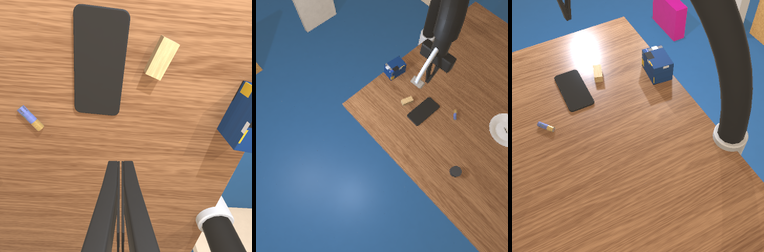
Need depth of the box located at (x=247, y=119) from the camera. (in centimetres) 30.5
Please compare the spot at pixel (x=220, y=239) and the battery located at (x=30, y=118) and say which is nearer to the camera. battery located at (x=30, y=118)
What's the depth of the spot at pixel (x=9, y=72) in this frame in centimetres? 31.3
Where along the depth axis is the phone located at (x=99, y=58), counting from the camera in centimetres? 30.0
